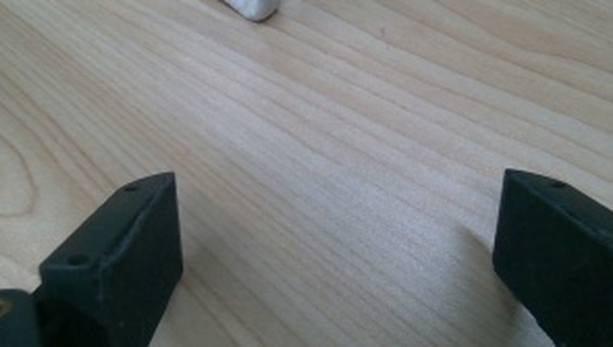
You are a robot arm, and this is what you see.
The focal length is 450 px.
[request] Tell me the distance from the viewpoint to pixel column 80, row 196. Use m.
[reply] 0.112
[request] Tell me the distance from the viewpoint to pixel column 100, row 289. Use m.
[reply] 0.058
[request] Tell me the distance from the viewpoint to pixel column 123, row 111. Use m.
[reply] 0.124
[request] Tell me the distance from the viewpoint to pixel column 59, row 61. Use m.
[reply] 0.133
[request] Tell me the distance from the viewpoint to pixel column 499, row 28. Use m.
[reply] 0.142
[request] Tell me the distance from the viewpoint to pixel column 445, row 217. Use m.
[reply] 0.111
